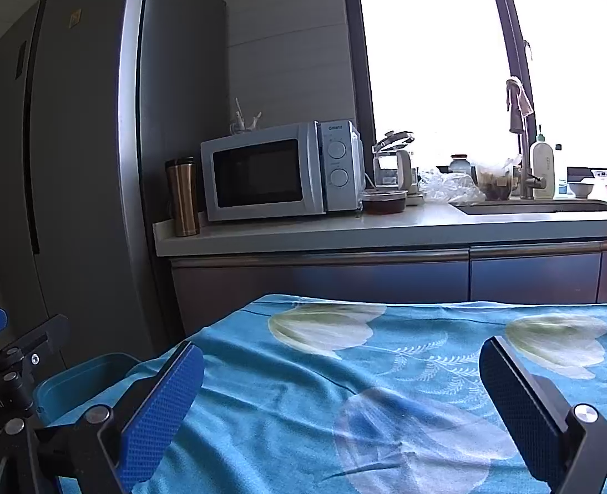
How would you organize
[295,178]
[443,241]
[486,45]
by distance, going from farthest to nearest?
[486,45], [295,178], [443,241]

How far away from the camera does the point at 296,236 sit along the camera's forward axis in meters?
0.722

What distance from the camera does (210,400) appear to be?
11.66 inches

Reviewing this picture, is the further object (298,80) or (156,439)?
(298,80)

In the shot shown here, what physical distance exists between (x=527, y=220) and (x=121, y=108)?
37.77 inches

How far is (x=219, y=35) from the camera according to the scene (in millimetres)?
1135

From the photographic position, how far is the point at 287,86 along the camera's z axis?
1.200 metres

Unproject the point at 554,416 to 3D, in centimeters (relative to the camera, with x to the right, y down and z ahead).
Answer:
(5.9, 4.1, 5.8)

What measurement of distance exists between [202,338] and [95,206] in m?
0.571

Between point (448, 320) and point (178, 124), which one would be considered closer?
point (448, 320)

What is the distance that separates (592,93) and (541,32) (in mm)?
351

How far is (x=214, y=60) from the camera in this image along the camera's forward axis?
1117 millimetres

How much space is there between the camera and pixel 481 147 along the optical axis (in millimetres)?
1144

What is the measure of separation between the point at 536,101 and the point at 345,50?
0.810m

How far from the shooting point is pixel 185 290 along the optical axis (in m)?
0.830

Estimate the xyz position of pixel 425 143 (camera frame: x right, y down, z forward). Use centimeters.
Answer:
(45.8, -39.6, 119.7)

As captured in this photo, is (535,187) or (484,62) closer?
(535,187)

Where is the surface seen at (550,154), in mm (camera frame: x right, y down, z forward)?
(854, -330, 932)

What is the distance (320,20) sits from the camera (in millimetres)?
1118

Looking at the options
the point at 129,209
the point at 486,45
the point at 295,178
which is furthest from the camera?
the point at 486,45

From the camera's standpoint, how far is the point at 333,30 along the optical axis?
3.666ft

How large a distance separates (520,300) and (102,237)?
0.991m

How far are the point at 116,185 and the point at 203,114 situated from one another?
0.478 metres
